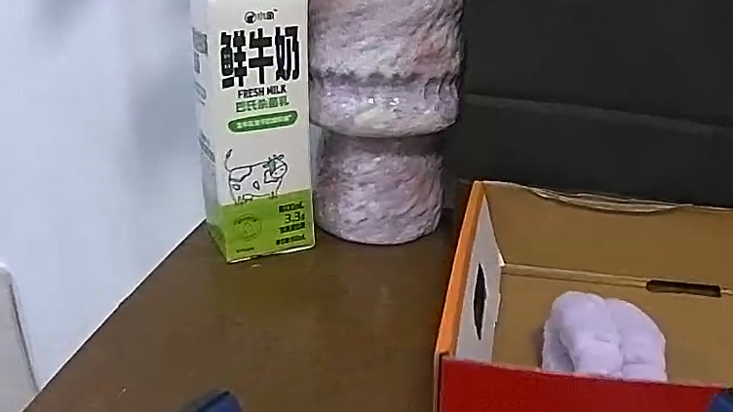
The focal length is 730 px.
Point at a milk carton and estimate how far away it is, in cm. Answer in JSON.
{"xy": [248, 5], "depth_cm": 45.5}
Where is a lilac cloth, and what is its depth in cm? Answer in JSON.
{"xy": [595, 334], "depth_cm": 37.1}
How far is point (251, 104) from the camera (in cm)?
48.3
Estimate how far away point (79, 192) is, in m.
0.71
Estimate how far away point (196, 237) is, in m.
0.56
